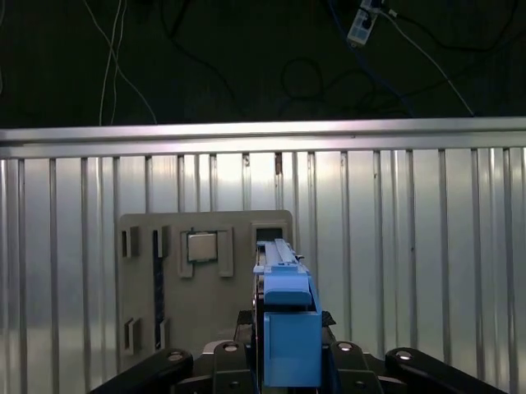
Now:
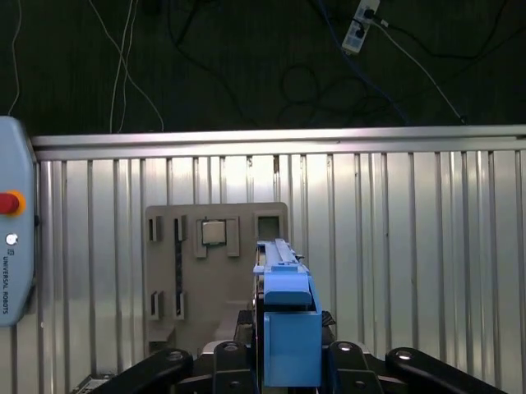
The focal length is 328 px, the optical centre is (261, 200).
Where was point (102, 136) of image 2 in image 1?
[67, 130]
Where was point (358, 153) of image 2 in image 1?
[378, 151]
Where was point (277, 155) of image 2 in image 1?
[279, 152]
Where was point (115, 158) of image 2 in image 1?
[83, 156]
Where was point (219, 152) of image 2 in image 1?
[210, 148]
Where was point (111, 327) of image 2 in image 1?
[78, 361]
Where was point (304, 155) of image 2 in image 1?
[312, 152]
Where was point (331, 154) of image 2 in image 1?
[345, 151]
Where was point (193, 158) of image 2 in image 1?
[178, 156]
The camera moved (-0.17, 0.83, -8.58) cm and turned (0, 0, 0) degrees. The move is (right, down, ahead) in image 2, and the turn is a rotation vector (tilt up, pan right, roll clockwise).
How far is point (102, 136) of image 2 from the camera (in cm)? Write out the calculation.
Match in image 1: (67, 130)
Lens distortion: small
Without the rotation = (67, 130) rotated by (0, 0, 0) degrees = (67, 130)
Disparity in x = 67 - 102 = -35 px
Pixels from centre = 67 - 261 = -194 px
Depth = (focal length * move right - pixels from centre * move ahead) / disparity = (328 * (-0.17) - (-194) * (-8.58)) / (-35) = (-55.76 - 1664.52) / (-35) = -1720.28 / (-35) = 49.2 cm
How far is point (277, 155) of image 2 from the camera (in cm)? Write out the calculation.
Match in image 1: (279, 152)
Lens distortion: small
Without the rotation = (279, 152) rotated by (0, 0, 0) degrees = (279, 152)
Disparity in y = 152 - 155 = -3 px, too small to triangulate
Estimated depth ≈ 48.7 cm
